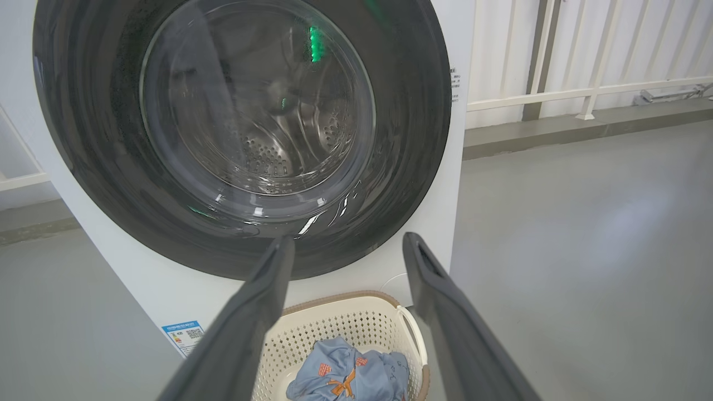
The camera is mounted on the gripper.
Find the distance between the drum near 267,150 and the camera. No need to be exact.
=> 433 mm
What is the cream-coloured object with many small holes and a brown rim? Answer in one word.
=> Basket
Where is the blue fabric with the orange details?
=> The blue fabric is in the basket in front of the washing machine.
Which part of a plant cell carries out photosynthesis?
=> The chloroplast
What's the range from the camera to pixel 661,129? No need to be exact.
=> 1390 mm
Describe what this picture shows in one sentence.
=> A two-fingered gripper is held over a basket of blue clothing in front of a white front-loading washing machine on a smooth grey floor.
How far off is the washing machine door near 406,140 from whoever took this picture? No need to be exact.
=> 380 mm
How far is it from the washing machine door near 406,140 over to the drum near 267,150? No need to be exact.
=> 216 mm
